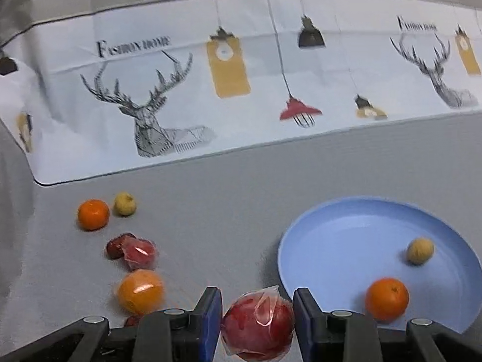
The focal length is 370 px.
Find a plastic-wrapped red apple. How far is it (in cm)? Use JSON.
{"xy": [258, 331], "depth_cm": 12.8}
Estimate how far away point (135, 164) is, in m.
0.511
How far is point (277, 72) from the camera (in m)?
0.630
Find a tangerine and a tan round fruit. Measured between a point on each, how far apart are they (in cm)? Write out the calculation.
Tangerine: at (93, 214), depth ≈ 38.4 cm
Tan round fruit: at (420, 251), depth ≈ 33.5 cm
Gap in the image plane ≈ 34.7 cm
Depth gap = 38.4 − 33.5 = 4.9 cm
Distance = √(gap in the image plane² + depth gap²) = √(34.7² + 4.9²) = 35.0 cm
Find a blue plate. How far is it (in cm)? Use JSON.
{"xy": [340, 233], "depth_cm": 38.1}
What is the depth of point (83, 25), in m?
0.510
